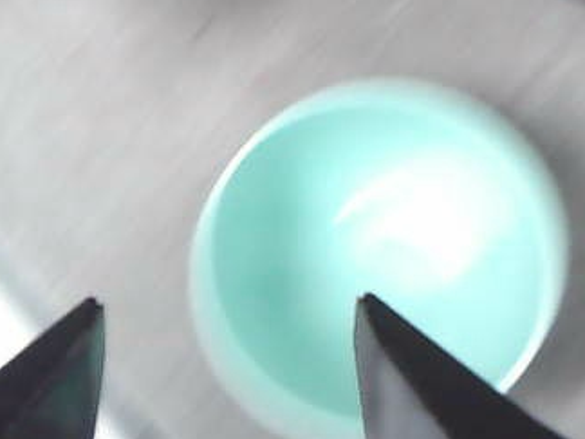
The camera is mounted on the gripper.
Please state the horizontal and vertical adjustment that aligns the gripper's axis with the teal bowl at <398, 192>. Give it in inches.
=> 2.7 in to the right and 2.8 in down
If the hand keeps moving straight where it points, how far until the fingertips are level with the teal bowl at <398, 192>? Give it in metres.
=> 0.193 m
